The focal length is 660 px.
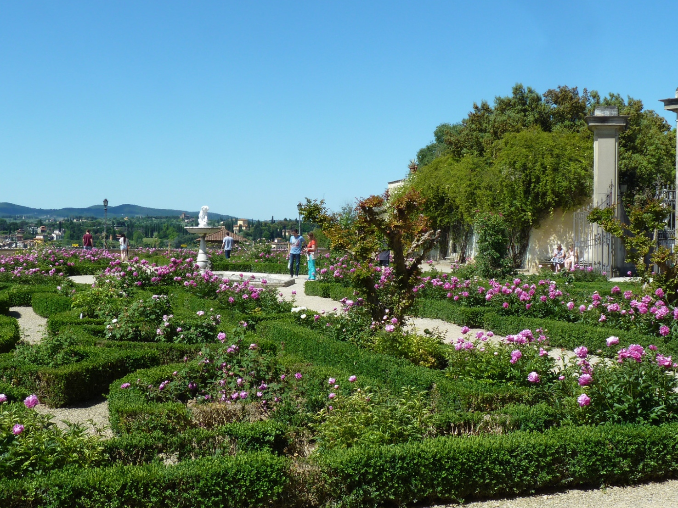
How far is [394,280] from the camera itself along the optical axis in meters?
8.45

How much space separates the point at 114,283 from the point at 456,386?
27.9 feet

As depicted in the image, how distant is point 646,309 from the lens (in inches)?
336

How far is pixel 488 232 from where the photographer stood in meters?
17.0

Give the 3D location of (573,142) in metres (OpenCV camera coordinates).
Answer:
(7.90, -3.74, 22.56)

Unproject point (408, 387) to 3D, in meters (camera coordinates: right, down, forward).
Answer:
(0.62, 1.20, 5.96)

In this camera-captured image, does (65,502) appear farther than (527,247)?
No

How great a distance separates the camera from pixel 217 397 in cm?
619

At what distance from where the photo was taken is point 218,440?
4.77 m

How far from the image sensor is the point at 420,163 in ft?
158

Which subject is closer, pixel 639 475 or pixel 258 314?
pixel 639 475

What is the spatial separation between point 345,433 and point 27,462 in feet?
7.08

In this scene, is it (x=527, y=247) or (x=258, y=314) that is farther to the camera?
(x=527, y=247)

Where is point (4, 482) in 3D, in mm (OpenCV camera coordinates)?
(-1967, 1347, 3850)

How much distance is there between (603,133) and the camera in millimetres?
18545

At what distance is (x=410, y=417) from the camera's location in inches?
200

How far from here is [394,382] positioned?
6.54 meters

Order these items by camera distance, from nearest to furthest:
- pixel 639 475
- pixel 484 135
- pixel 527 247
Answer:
pixel 639 475 < pixel 527 247 < pixel 484 135

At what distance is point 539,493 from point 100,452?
3042 millimetres

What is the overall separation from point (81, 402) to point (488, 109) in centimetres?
2953

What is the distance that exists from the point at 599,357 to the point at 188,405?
12.0ft

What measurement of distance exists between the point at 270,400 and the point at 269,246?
690 inches

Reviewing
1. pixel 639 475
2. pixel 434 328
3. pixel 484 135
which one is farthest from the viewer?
pixel 484 135
